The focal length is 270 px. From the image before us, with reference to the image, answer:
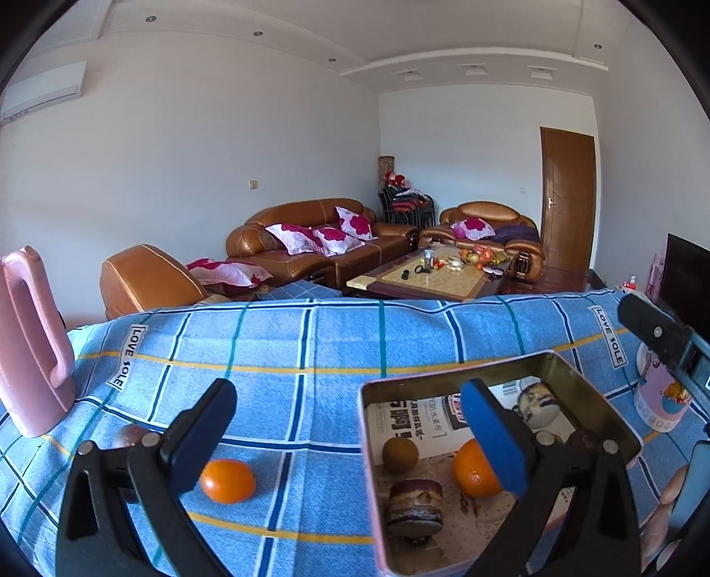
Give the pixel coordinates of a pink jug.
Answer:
(31,342)

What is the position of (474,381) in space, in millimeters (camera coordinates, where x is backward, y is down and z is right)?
(-102, 33, 53)

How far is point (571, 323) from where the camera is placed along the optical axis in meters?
0.248

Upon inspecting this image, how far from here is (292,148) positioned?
8.653 feet

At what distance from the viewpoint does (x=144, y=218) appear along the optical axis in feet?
5.241

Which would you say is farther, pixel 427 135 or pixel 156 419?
pixel 427 135

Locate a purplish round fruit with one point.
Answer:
[129, 435]

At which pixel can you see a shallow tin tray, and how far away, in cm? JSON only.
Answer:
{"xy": [447, 383], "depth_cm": 21.1}

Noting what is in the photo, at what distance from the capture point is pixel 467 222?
3.028 meters

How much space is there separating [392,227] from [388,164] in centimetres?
147.6

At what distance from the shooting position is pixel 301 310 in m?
0.294

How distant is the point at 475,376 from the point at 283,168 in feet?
9.672

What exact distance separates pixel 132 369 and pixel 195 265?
1508 mm

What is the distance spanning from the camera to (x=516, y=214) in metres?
2.928

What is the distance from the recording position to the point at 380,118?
3.797 metres

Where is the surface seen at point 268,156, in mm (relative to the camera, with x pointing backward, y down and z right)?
(-2422, -1522, -807)

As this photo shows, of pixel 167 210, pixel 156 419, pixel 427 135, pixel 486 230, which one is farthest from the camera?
pixel 427 135

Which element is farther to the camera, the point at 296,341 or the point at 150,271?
the point at 150,271

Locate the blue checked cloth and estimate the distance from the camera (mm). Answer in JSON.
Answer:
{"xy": [311, 337], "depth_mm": 272}

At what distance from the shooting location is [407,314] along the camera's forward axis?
0.282m

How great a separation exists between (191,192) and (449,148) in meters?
3.547
